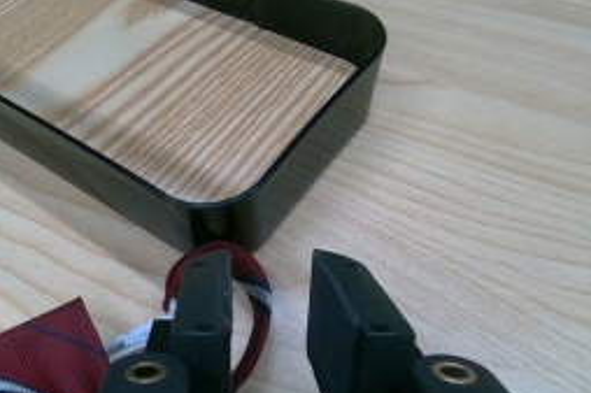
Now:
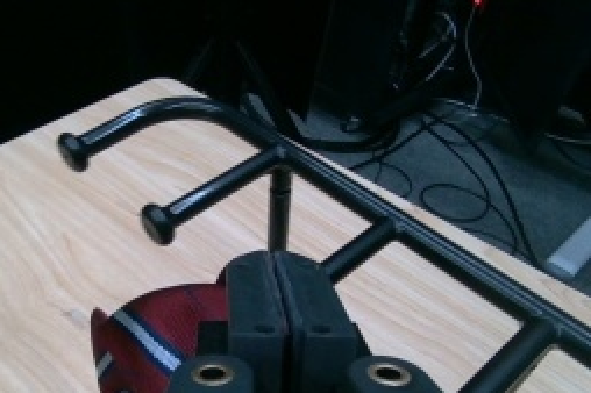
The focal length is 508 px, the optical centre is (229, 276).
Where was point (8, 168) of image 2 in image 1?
out of view
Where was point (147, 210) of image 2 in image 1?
moved
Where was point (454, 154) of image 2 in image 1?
out of view
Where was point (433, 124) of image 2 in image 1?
out of view
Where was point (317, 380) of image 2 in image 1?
on the gripper
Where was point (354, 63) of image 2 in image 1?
out of view
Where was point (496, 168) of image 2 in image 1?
out of view
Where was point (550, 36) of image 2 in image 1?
out of view
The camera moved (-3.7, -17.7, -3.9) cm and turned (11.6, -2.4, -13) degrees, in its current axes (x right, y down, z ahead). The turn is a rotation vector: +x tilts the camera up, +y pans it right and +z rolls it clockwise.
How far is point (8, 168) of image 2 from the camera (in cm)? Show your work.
In image 1: out of view, so can't triangulate
Estimated depth ≈ 46.8 cm
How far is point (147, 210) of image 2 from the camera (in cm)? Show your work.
In image 1: it moved, so can't triangulate
Estimated depth ≈ 14.0 cm
